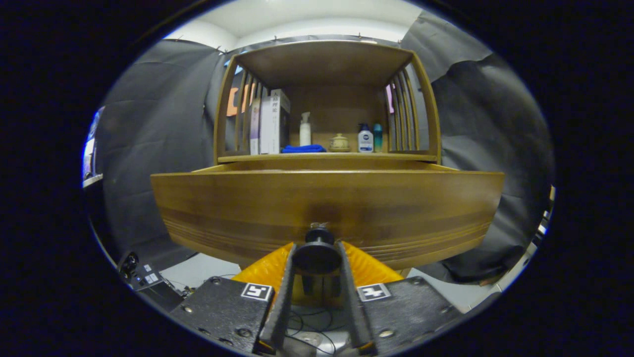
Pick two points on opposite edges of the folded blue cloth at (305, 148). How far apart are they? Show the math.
True size ≈ 13.8 cm
Edges: (282, 149), (324, 148)
Size in the image = √((324 − 282)² + (149 − 148)²) = 42 px
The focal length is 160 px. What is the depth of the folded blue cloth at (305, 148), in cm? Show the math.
Distance = focal length × true size ÷ size in the image = 160 × 13.8 ÷ 42 = 52.6 cm
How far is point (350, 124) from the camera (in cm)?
62.3
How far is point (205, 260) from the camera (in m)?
0.456
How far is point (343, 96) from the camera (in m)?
0.598
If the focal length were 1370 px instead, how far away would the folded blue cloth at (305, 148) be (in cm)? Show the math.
Distance = focal length × true size ÷ size in the image = 1370 × 13.8 ÷ 42 = 450.1 cm
